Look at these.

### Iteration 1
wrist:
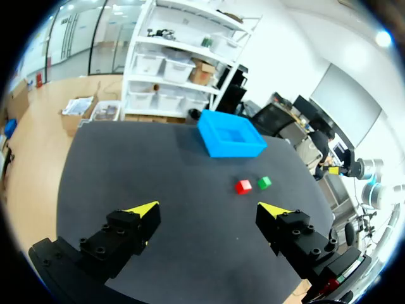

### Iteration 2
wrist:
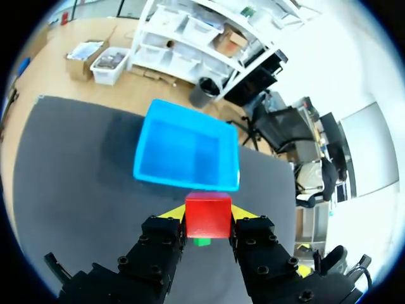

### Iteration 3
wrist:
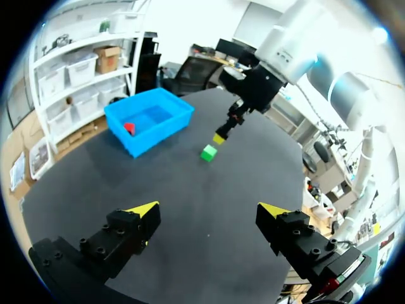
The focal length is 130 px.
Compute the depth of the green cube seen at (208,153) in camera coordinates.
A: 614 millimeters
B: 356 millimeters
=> B
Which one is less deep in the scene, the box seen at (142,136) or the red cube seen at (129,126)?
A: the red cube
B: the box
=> B
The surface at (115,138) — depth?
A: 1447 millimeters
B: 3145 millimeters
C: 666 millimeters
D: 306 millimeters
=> D
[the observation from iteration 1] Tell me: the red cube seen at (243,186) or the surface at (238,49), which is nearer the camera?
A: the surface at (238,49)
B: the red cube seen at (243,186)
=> B
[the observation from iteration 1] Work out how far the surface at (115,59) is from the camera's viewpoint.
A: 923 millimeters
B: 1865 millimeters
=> B
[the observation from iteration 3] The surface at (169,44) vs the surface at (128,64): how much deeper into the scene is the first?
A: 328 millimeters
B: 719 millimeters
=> A
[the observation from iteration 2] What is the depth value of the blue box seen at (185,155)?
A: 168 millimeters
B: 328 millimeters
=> B
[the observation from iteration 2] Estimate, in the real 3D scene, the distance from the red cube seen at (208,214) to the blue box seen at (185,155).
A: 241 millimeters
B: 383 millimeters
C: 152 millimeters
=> A
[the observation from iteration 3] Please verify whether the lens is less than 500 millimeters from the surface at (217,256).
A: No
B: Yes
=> B
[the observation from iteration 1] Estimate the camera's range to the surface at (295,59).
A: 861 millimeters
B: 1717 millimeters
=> B
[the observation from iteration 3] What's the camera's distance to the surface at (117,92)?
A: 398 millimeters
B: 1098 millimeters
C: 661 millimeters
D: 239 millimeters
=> B
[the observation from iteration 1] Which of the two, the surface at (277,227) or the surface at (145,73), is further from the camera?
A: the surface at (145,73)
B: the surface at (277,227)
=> A
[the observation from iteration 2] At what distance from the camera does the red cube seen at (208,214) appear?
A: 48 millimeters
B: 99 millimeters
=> B
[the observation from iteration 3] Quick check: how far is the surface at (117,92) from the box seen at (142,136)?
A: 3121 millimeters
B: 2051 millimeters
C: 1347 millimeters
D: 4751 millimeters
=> C
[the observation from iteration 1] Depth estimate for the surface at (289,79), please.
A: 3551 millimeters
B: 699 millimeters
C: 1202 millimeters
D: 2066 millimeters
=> D
